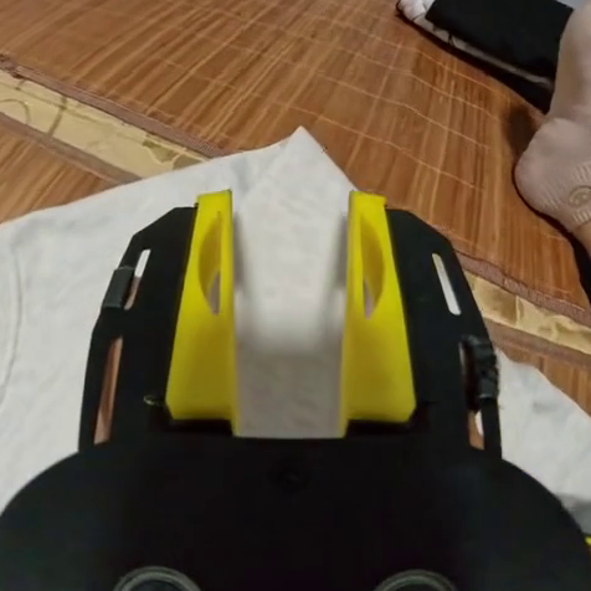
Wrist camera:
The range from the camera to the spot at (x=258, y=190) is 26 cm.
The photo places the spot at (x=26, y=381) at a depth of 21 cm.
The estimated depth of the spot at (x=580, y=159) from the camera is 27 cm.
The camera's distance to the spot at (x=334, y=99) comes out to 34 cm.
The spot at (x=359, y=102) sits 35 cm from the camera.
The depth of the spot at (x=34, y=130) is 28 cm.
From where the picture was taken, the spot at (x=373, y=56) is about 38 cm away.
